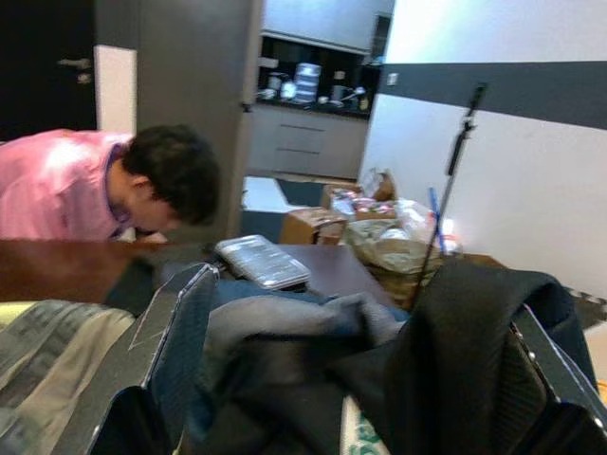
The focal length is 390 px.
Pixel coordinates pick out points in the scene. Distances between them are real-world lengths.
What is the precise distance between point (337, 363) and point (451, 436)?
0.126 m

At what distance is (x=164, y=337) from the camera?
7.4 cm

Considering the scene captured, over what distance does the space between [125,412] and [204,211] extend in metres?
0.862

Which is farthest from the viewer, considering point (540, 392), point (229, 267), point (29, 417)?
point (229, 267)

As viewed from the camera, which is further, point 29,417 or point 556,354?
point 29,417

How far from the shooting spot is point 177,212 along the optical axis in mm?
871

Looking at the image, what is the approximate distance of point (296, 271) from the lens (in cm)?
64.6

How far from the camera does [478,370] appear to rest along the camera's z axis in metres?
0.082

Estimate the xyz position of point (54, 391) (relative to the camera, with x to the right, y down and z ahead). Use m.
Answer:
(-0.240, 0.158, 0.378)

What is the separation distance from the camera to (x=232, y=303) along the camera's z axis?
0.845ft

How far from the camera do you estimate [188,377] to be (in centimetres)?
8.5

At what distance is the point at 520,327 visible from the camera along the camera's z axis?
0.079m

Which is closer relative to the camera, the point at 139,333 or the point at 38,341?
the point at 139,333

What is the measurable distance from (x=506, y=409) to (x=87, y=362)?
405 mm

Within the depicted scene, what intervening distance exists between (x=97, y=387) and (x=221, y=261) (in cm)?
59.8

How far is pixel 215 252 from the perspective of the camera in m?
0.667

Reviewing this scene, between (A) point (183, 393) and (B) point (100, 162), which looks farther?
(B) point (100, 162)

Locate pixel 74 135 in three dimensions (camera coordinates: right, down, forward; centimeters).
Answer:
(-52.5, -21.3, 89.6)

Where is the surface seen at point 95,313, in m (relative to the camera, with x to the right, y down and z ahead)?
(-0.214, 0.087, 0.401)

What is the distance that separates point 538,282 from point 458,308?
0.072 feet

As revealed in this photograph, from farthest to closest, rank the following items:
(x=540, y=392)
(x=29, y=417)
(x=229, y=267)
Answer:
1. (x=229, y=267)
2. (x=29, y=417)
3. (x=540, y=392)

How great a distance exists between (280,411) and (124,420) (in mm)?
152

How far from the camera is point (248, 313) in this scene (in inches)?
9.64
